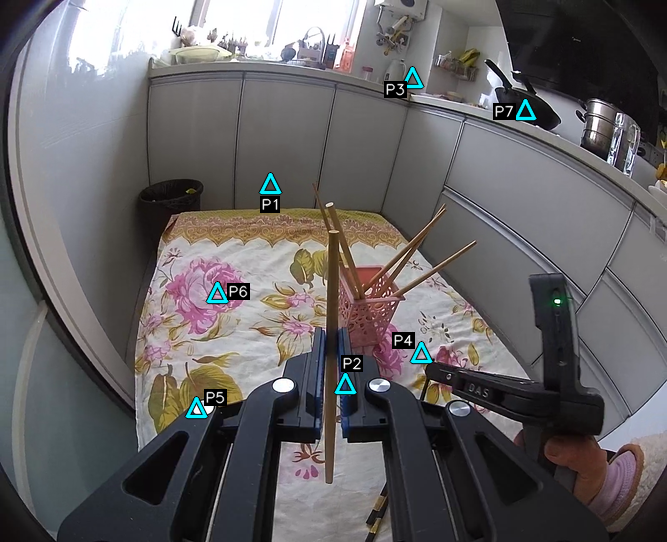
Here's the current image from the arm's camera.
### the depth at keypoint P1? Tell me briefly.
The camera is separated from keypoint P1 by 1107 mm.

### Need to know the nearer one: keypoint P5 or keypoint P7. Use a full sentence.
In the depth comparison of keypoint P5 and keypoint P7, the closer one is keypoint P5.

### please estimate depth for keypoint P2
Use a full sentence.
Relative to the camera, keypoint P2 sits at a depth of 81 mm.

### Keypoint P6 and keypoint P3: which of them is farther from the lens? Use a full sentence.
When keypoint P6 and keypoint P3 are compared by camera distance, the farther is keypoint P3.

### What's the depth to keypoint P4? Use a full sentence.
The distance from the camera to keypoint P4 is 386 mm.

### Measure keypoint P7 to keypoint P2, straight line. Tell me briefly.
Straight-line distance, keypoint P7 to keypoint P2: 1202 mm.

